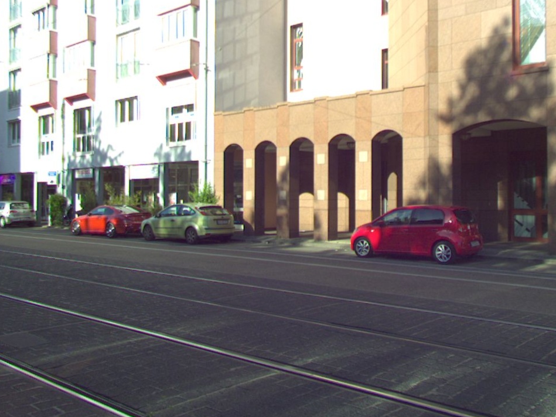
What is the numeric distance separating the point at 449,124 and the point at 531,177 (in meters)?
3.92

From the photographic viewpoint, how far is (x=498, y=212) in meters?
19.0

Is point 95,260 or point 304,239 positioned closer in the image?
point 95,260

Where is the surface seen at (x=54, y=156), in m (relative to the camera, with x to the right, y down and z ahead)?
(-12.69, -2.88, 33.52)

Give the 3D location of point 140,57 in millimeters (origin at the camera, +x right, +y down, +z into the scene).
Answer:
(-6464, -6931, 27559)

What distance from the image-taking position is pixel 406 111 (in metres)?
17.8

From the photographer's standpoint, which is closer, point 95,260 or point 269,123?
point 95,260

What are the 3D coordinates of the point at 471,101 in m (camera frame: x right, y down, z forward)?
(5.51, -2.98, 16.39)

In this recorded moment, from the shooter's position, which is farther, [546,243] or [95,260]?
[546,243]

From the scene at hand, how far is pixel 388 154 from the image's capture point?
911 inches

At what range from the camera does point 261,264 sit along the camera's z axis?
12073 millimetres

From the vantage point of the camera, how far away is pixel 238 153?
991 inches

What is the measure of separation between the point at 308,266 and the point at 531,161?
10.4m

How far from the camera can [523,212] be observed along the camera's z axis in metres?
18.8

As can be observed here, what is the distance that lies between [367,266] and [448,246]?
3.33m

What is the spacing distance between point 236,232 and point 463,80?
1055 centimetres

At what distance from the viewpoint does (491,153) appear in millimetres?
19087

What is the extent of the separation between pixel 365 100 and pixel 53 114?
2126 cm

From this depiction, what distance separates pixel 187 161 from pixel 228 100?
6326 mm

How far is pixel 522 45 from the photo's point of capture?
615 inches

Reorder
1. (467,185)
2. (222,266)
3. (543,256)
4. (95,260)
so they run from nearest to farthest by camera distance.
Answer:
(222,266) < (95,260) < (543,256) < (467,185)

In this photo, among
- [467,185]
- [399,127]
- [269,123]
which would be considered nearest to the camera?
[399,127]

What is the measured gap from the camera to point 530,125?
18250 millimetres
